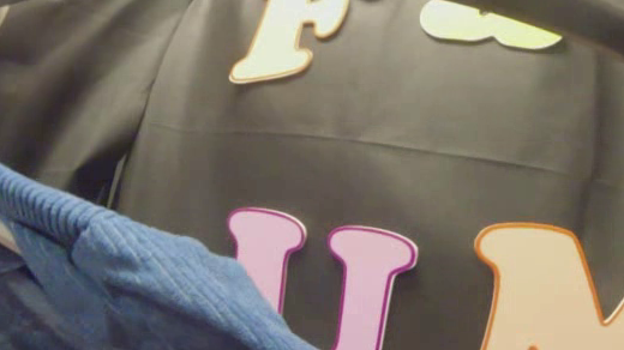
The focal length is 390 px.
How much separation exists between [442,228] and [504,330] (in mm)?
162

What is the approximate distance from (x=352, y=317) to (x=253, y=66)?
53.0 cm

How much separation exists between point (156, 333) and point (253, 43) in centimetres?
71.8

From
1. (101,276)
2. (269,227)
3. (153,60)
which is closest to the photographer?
(101,276)

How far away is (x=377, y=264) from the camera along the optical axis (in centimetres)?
46.1

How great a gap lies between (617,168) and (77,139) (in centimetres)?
87.5

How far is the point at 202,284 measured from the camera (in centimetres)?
11.5

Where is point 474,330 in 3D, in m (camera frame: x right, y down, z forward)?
(0.189, 0.206, 0.385)

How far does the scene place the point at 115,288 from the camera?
113 millimetres

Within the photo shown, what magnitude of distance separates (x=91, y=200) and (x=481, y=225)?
2.363 ft

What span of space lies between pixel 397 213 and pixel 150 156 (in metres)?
0.514

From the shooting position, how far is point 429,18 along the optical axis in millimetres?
590

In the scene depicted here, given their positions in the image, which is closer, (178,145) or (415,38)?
(415,38)

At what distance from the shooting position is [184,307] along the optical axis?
0.358ft

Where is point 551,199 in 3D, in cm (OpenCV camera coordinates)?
(28.7, 2.5, 39.7)

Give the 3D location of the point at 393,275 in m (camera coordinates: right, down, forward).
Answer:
(0.099, 0.140, 0.449)

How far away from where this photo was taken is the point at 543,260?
1.189 ft

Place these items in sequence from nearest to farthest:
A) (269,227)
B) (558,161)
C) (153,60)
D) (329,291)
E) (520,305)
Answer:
1. (520,305)
2. (558,161)
3. (329,291)
4. (269,227)
5. (153,60)

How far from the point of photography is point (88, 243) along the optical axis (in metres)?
0.112

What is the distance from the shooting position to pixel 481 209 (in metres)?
0.430

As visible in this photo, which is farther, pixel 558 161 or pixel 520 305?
pixel 558 161

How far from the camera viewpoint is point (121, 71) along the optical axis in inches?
29.21

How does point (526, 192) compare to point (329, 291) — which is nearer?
point (526, 192)
